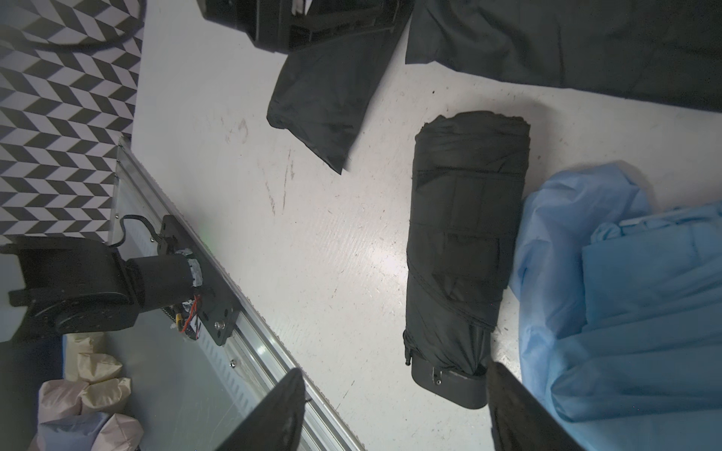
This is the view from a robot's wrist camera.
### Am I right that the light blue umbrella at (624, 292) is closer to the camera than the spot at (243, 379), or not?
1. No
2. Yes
2

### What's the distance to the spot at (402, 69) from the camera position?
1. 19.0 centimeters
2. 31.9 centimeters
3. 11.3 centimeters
1

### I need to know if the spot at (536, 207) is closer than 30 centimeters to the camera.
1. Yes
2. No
1

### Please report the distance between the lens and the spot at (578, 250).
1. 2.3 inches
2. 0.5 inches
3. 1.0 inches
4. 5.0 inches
4

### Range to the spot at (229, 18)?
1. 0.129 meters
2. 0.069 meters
1

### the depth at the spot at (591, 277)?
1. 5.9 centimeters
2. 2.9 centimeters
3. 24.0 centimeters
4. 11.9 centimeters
4

